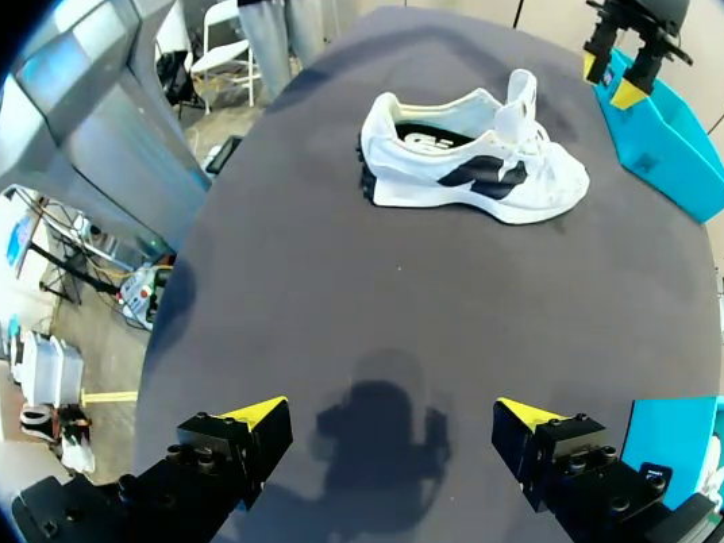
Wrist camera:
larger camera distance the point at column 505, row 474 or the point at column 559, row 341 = the point at column 559, row 341
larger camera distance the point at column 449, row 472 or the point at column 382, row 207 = the point at column 382, row 207
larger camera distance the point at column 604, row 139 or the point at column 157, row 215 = the point at column 157, row 215
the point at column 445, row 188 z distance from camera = 29.7 cm
